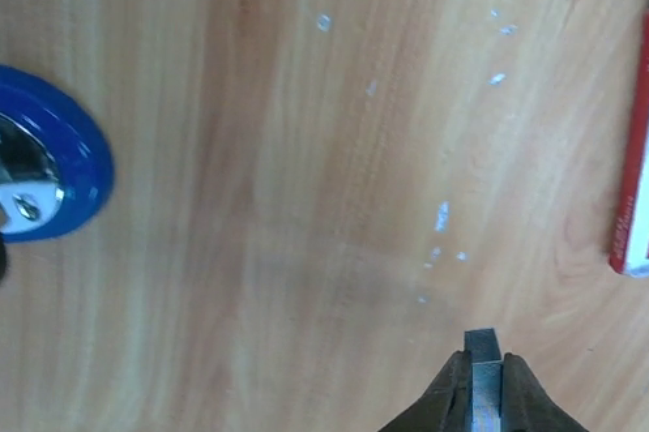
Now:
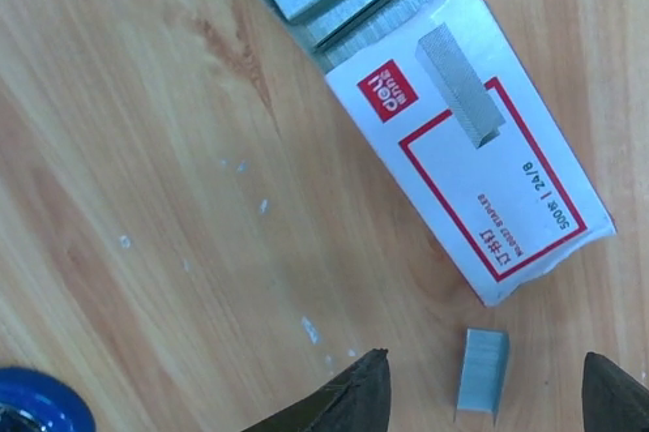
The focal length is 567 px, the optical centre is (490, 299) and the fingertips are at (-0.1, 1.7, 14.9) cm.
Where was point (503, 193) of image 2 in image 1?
out of view
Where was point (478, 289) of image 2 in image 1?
[630, 256]
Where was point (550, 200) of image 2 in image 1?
out of view
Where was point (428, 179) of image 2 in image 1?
out of view
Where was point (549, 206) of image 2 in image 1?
out of view
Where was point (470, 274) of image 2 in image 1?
[634, 242]
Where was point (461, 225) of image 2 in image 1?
out of view
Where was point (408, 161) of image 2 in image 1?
out of view
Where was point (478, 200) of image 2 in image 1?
out of view
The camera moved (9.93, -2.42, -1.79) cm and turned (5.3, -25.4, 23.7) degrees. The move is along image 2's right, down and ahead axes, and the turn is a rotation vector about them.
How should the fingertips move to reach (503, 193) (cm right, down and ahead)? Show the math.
Match in image 1: out of view, so can't triangulate
Depth by eye: about 13.5 cm
Right of the camera = (x - centre x) * depth / focal length = (503 - 490) * 13.5 / 567 = 0.3 cm
Down from the camera = (y - centre y) * depth / focal length = (193 - 299) * 13.5 / 567 = -2.5 cm
From the fingertips = (right, down, depth) - fingertips = (0.3, -2.5, 13.5) - (-0.1, 1.7, 14.9) = (0.4, -4.2, -1.4) cm
Would closing now pinch that exact spot? no
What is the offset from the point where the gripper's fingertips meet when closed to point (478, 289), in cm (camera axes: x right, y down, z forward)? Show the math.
Match in image 1: (630, 256)
Lens distortion: small
Corrected for the turn = (630, 256) rotated by (-5.3, 25.4, -23.7) degrees = (914, 179)
Disparity in x = 914 - 478 = 436 px
Pixels from centre = 914 - 490 = 424 px
Depth = (focal length * move right - pixels from centre * move ahead) / disparity = (567 * 9.93 - 424 * (-1.79)) / 436 = (5630.31 - (-758.96)) / 436 = 6389.27 / 436 = 14.7 cm
Right of the camera = (x - centre x) * depth / focal length = (478 - 490) * 14.7 / 567 = -0.3 cm
Down from the camera = (y - centre y) * depth / focal length = (289 - 299) * 14.7 / 567 = -0.3 cm
From the fingertips = (right, down, depth) - fingertips = (-0.3, -0.3, 14.7) - (-0.1, 1.7, 14.9) = (-0.2, -2.0, -0.2) cm
Would closing now pinch that exact spot? maybe
